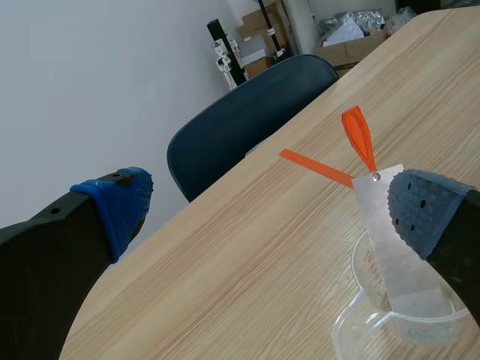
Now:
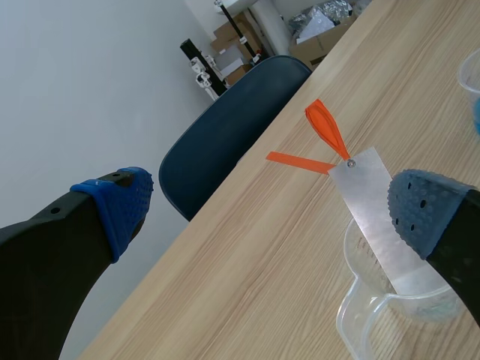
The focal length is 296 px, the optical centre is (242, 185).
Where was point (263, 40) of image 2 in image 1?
[290, 36]
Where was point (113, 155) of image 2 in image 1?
[121, 121]
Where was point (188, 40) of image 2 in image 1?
[216, 20]
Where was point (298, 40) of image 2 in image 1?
[324, 43]
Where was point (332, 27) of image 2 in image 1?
[361, 37]
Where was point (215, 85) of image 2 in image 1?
[234, 71]
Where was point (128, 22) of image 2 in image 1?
out of view
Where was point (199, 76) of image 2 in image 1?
[221, 59]
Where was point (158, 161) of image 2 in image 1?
[164, 136]
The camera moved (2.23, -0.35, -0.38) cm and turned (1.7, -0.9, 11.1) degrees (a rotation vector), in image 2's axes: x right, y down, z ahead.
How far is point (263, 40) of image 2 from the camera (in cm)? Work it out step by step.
In image 1: (290, 36)
Lens distortion: small
Corrected for the turn = (290, 36) rotated by (-1.7, 0.9, -11.1) degrees = (266, 40)
Shift in x = 266 - 263 = 3 px, too small to triangulate
Depth ≈ 246.6 cm
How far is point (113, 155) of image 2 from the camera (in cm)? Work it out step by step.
In image 1: (121, 121)
Lens distortion: small
Corrected for the turn = (121, 121) rotated by (-1.7, 0.9, -11.1) degrees = (118, 154)
Shift in x = 118 - 113 = 5 px, too small to triangulate
Depth ≈ 118.2 cm
